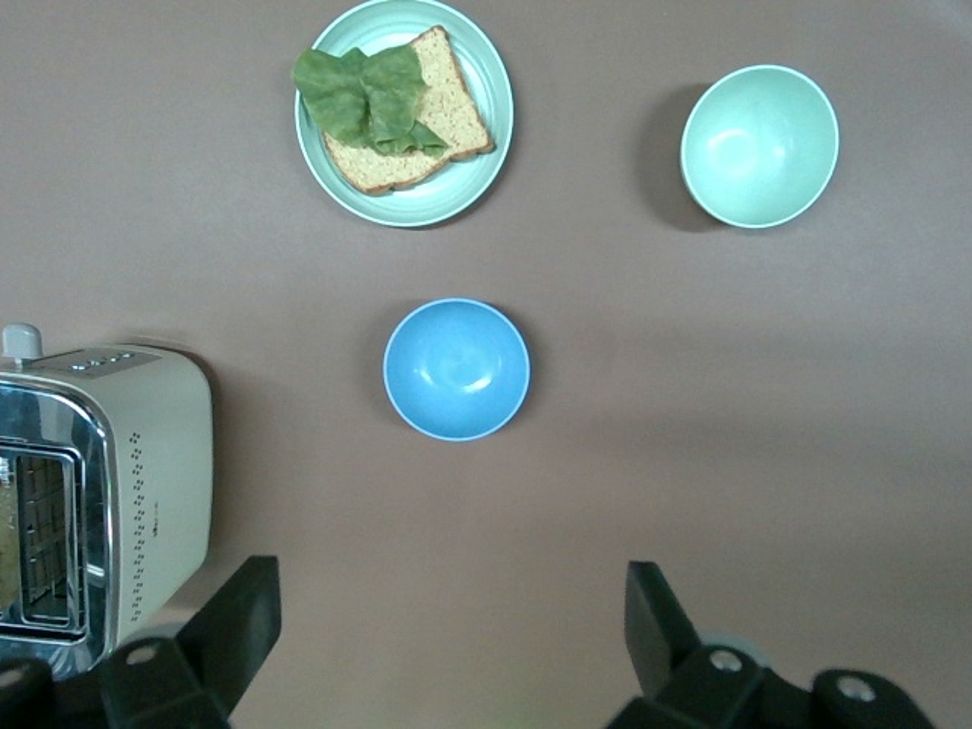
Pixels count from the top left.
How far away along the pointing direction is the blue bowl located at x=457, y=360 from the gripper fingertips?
The gripper's remaining advance to be level with the blue bowl located at x=457, y=360 is 43.4 cm.
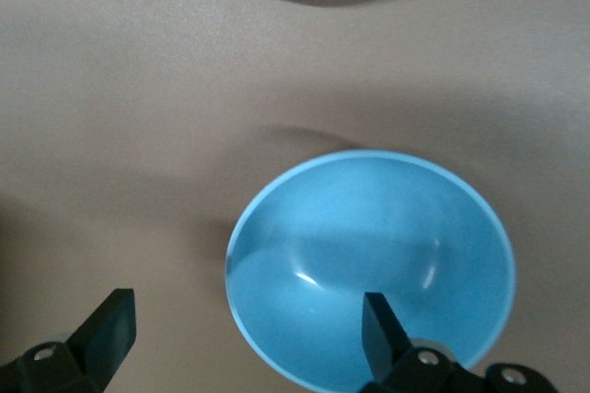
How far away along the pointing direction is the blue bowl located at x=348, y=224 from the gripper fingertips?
The gripper's remaining advance to be level with the blue bowl located at x=348, y=224 is 6.6 cm.
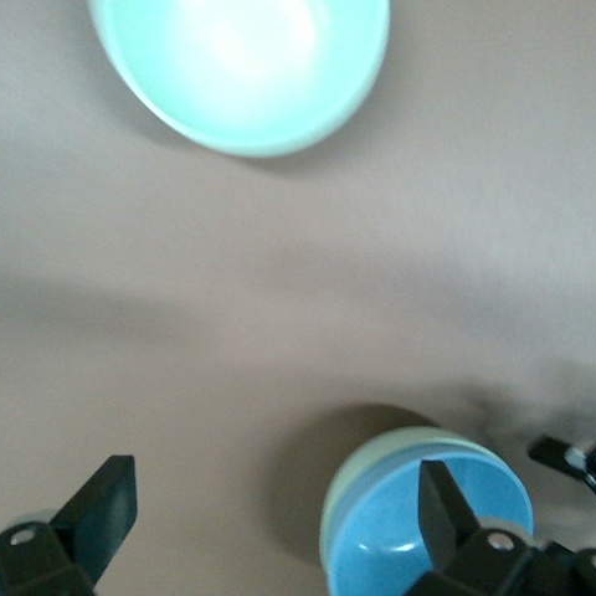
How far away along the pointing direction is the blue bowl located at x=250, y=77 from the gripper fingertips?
The gripper's remaining advance to be level with the blue bowl located at x=250, y=77 is 12.4 cm.
